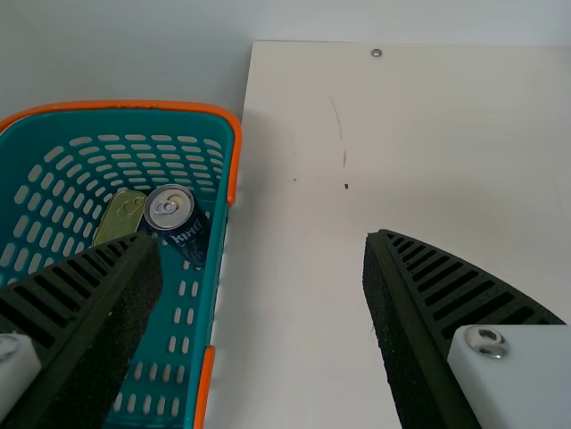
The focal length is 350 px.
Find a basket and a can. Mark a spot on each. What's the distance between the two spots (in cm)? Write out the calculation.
Basket: pixel (70, 154), depth ≈ 43.8 cm
Can: pixel (173, 214), depth ≈ 36.9 cm
Gap across the image ≈ 17.2 cm
Depth gap = 43.8 - 36.9 = 6.9 cm
Straight-line distance = sqrt(gap across the image^2 + depth gap^2) = sqrt(17.2^2 + 6.9^2) = 18.5 cm
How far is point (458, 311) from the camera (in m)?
0.080
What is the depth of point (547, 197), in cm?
37.6
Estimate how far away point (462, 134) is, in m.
0.412
